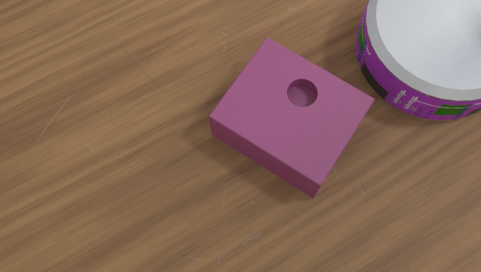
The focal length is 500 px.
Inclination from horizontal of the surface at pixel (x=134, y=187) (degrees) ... 0
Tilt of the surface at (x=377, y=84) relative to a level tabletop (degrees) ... 90
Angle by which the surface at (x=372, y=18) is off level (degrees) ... 45
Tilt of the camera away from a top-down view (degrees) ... 19
